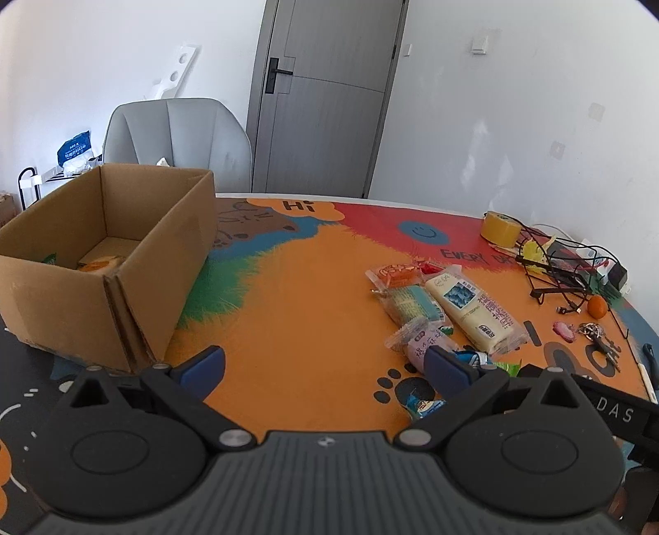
Operator: What's the depth of the spot at pixel (317,73) in this frame? A rough figure will do. Don't use digits.
Robot: One hundred fifty-seven centimetres.
Operator: Is the spot at pixel (474,389) less than 20 centimetres out from the lens?
Robot: Yes.
Operator: Which is at less depth: the spot at pixel (382,243) or the spot at pixel (577,228)?
Robot: The spot at pixel (382,243).
Operator: What is the distance between the camera and the spot at pixel (330,427)? A rough figure will do. Don't use digits.
Robot: Nineteen centimetres.
Operator: distance camera the spot at pixel (293,373)
A rough figure will do. Don't use digits.
Robot: Twenty-three centimetres.
